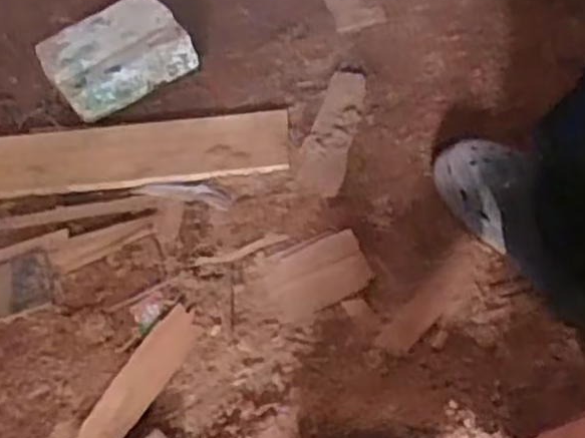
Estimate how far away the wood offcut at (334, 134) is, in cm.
91.7
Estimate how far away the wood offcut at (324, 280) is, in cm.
77.8
